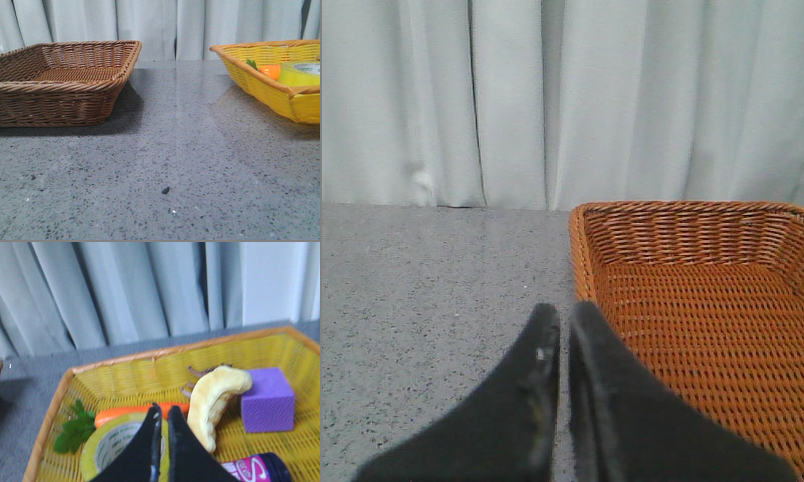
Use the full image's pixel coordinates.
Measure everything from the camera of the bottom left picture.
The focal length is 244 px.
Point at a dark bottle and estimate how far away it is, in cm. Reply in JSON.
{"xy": [252, 470], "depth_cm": 23.5}
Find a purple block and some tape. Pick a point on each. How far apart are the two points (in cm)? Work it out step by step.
Purple block: at (267, 400), depth ~ 29.4 cm
Tape: at (108, 444), depth ~ 30.1 cm
Difference in the image plane ~ 20.0 cm
Depth difference = 30.1 - 29.4 = 0.7 cm
Total distance = sqrt(difference in the image plane**2 + depth difference**2) = sqrt(20.0**2 + 0.7**2) = 20.0 cm
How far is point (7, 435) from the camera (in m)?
0.404
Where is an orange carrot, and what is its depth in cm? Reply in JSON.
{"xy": [106, 416], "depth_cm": 34.3}
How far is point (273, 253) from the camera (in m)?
0.519
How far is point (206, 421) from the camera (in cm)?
31.2
